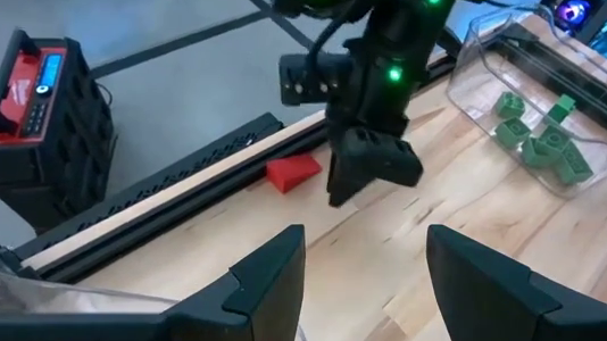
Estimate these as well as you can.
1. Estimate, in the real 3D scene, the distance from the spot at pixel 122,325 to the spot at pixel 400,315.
~34.4 centimeters
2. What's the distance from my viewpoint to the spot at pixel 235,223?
Estimated at 38.1 centimeters.
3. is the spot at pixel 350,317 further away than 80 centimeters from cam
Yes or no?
No.
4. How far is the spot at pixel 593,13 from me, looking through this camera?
Close to 159.6 centimeters.
